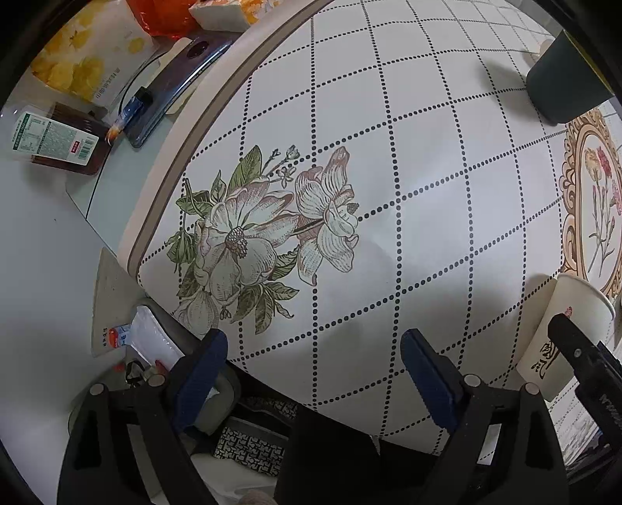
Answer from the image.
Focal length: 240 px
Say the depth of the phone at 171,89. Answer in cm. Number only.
17.2
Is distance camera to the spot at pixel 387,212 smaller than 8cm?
Nope
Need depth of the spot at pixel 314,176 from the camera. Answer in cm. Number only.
16.0
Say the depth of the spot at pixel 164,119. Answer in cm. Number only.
18.3
